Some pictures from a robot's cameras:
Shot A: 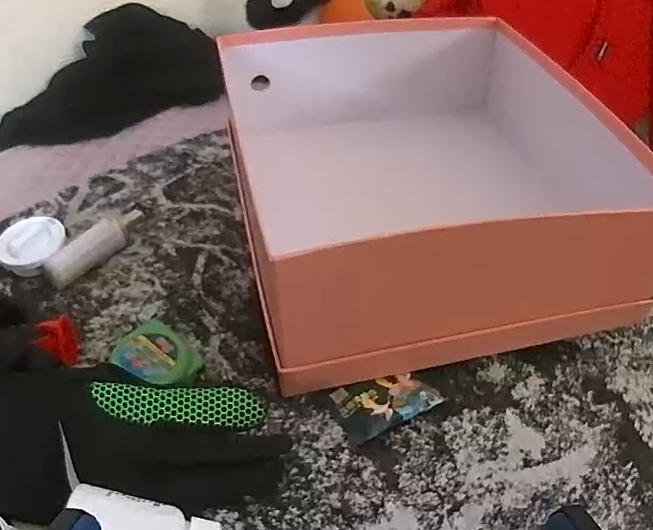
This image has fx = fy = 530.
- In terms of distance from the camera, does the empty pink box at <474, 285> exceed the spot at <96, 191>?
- No.
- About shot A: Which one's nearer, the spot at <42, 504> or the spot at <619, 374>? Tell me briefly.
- Looks like the spot at <42, 504>.
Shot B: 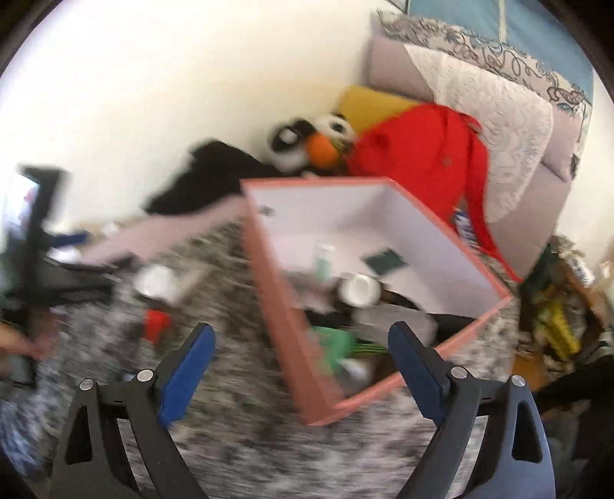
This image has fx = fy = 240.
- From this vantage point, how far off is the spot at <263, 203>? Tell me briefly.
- 39.1 cm, roughly.
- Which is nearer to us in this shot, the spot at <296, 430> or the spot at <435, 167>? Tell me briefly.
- The closer one is the spot at <296, 430>.
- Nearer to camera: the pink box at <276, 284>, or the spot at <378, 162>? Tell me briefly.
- The pink box at <276, 284> is closer to the camera.
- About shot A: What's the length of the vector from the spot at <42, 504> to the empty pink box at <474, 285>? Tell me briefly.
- Roughly 29.0 cm.
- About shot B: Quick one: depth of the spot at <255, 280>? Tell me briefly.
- About 38.9 cm from the camera.
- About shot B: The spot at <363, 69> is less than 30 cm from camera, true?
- No.
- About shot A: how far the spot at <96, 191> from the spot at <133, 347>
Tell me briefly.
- Estimated: 22.8 cm.
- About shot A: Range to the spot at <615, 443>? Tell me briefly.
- About 36.3 cm.
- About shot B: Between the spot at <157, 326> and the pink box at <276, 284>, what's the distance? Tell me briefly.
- 21.1 cm or so.
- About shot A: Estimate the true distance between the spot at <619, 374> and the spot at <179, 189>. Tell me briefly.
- That's roughly 45.8 cm.
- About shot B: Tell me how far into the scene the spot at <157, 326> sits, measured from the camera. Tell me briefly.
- That's 29.3 cm.
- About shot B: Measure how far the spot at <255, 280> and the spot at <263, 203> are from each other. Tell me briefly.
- Best guess: 13.3 cm.
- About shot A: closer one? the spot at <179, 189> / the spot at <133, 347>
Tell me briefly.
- The nearer one is the spot at <133, 347>.
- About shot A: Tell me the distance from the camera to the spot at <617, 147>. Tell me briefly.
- Around 40.1 cm.
